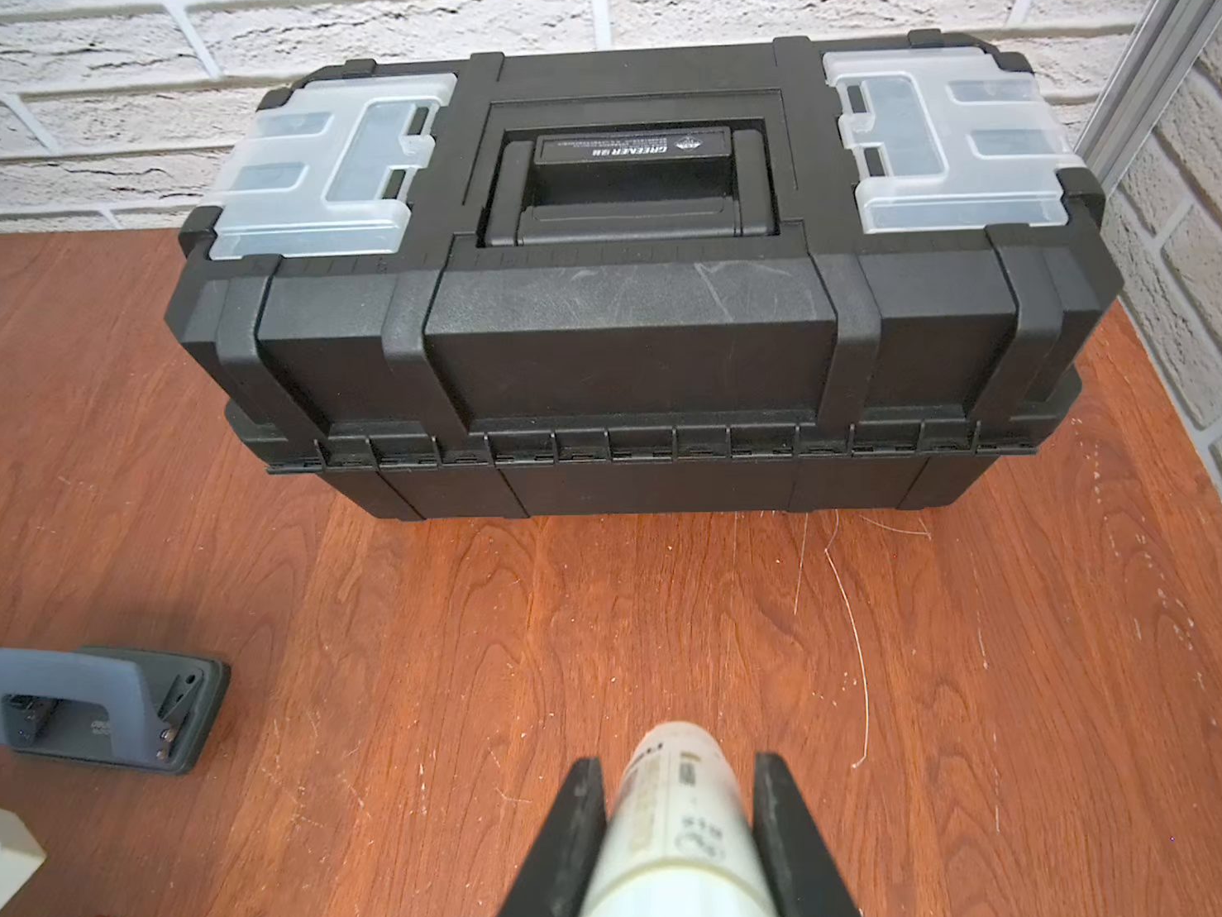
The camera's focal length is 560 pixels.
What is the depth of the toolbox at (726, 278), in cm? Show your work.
True size ≈ 38.3 cm
Edge pixels: (168, 309), (1111, 258)
Size in the image = √((1111 − 168)² + (309 − 258)²) = 944 px
Depth = focal length × true size ÷ size in the image = 560 × 38.3 ÷ 944 = 22.7 cm
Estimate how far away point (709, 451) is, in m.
0.27
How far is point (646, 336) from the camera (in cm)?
22.4
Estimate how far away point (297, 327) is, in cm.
22.5
